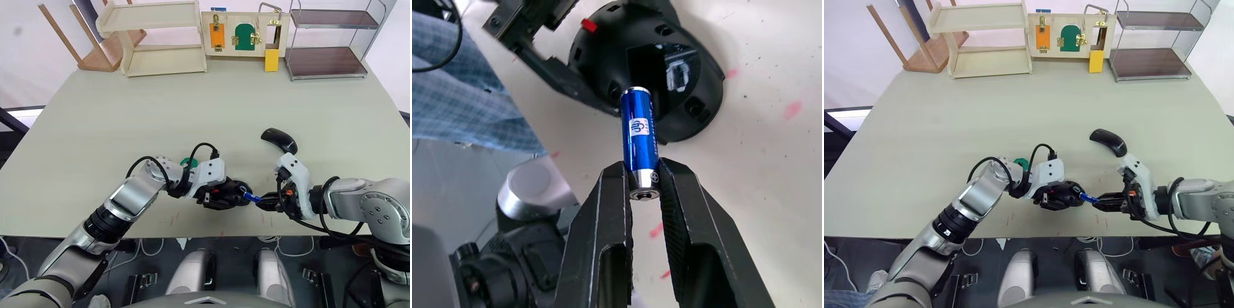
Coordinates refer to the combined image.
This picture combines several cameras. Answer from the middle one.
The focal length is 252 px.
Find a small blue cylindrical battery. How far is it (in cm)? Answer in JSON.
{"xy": [639, 140], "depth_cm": 10.2}
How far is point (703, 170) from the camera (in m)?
0.136
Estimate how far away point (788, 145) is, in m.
0.118
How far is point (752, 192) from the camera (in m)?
0.122
